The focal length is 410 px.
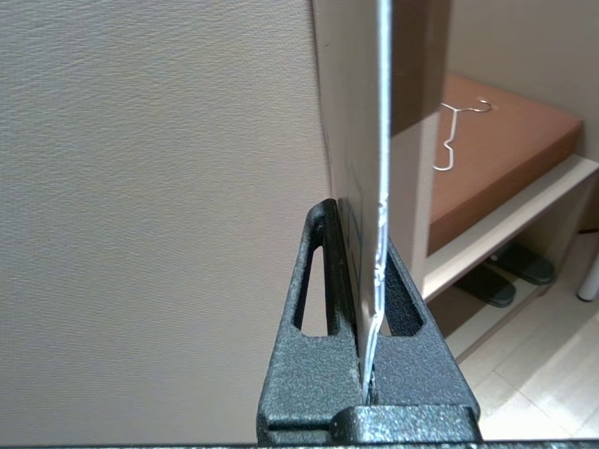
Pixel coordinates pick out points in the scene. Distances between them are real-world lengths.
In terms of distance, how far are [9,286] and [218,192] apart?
0.094 m

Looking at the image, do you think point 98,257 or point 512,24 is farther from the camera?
point 512,24

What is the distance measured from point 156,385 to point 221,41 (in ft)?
0.639

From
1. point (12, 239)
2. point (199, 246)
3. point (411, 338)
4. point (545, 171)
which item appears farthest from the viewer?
point (545, 171)

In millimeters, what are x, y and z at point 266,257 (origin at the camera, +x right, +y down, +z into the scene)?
(-20, 20, 241)

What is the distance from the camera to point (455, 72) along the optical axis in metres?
0.993

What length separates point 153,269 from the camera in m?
0.198

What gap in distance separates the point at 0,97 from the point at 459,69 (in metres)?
1.033

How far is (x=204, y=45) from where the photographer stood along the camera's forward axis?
0.513ft

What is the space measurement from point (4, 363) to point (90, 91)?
12.4 centimetres

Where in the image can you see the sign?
(356, 125)

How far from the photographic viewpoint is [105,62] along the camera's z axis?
0.142m

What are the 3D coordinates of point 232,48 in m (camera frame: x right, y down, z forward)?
(-0.027, -0.070, 0.163)

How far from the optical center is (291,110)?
0.193 m

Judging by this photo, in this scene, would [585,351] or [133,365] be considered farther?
[585,351]

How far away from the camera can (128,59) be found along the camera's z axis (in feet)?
0.477

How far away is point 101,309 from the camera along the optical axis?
0.191m

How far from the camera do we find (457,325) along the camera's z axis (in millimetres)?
987
